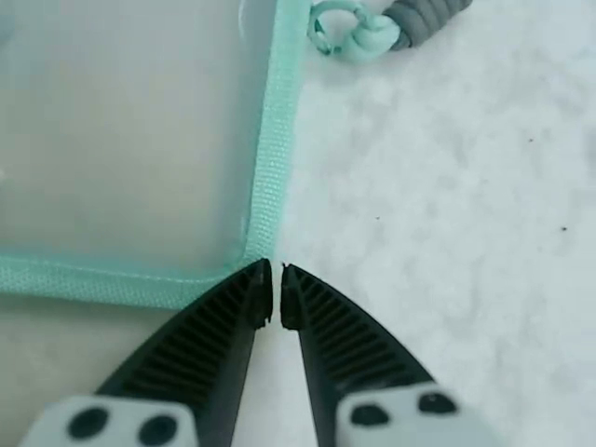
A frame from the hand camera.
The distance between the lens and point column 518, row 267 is 144 millimeters.
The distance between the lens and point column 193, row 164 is 143 millimeters.
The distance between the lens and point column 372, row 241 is 141 millimeters.
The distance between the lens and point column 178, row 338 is 96 millimeters.
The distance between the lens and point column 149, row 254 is 138 millimeters.
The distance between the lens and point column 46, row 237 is 136 millimeters.
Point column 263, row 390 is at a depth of 134 millimeters.
